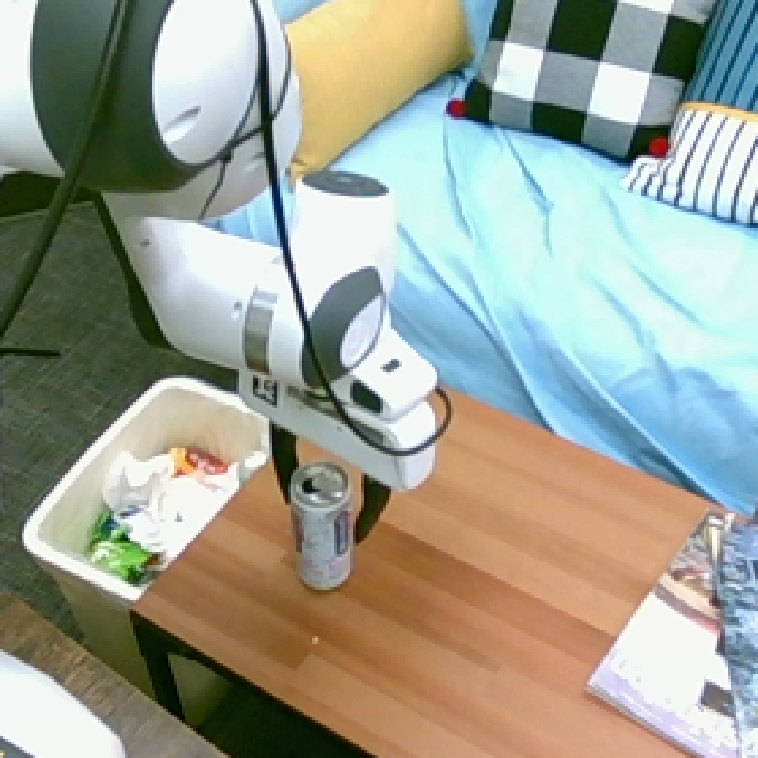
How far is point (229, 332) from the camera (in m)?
0.775
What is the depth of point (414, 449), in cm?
88.9
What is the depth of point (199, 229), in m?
0.794
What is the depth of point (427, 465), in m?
0.915
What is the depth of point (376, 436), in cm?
91.1
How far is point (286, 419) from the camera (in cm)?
97.7
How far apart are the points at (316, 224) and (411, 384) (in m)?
0.162
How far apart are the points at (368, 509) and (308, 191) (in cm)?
30.4
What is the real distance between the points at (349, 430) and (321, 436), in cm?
3.6
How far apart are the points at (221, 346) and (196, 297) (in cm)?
3.9
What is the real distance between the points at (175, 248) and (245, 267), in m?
0.052
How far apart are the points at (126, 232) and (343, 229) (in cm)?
16.6
